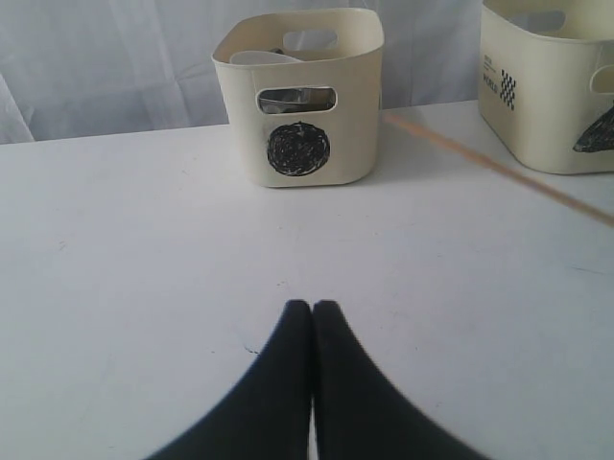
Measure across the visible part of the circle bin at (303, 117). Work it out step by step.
Real size ≈ 15.7 cm
Opposite edges: (224, 103), (379, 94)
Size in pixels = √((379 − 224)² + (103 − 94)²) = 155 px
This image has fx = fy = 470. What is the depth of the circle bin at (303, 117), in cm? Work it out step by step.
Depth = focal length × real size / size in pixels = 470 × 15.7 / 155 = 47.6 cm
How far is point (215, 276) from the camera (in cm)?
41.1
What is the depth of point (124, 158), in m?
0.645
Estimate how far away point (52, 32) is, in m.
0.713
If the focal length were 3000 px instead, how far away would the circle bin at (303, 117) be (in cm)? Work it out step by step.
Depth = focal length × real size / size in pixels = 3000 × 15.7 / 155 = 303.9 cm
